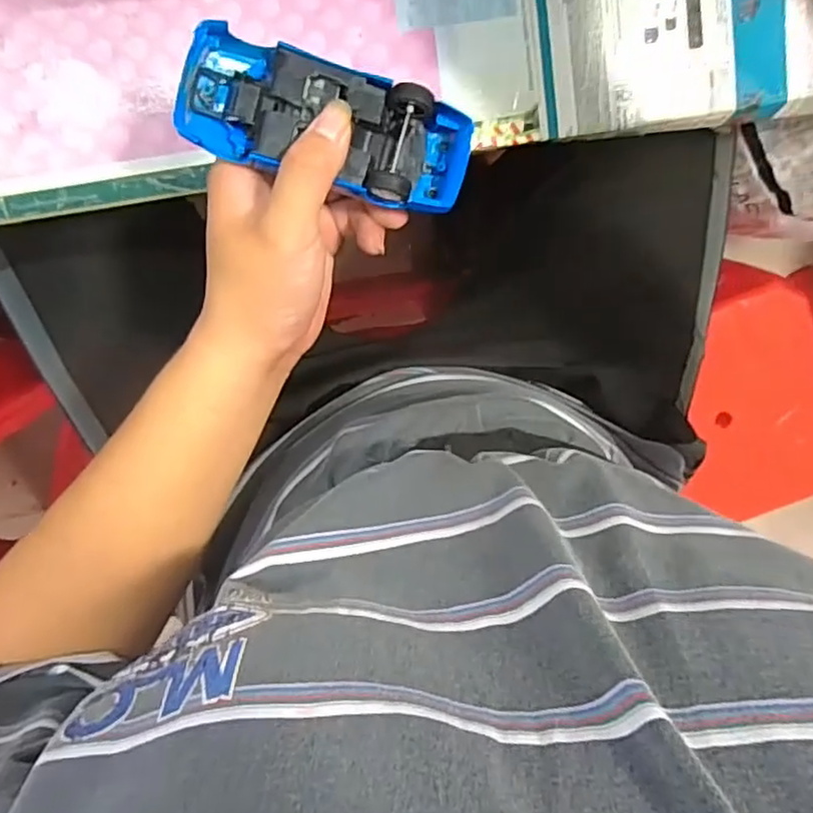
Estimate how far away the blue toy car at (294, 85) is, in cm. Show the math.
Endpoints: (180, 77), (467, 170)
Physical size ≈ 13.9 cm
Size in the image = sqrt((467 - 180)^2 + (170 - 77)^2) = 302 px
Focal length ≈ 640 px
Depth = focal length * physical size / size in the image = 640 * 13.9 / 302 = 29.5 cm
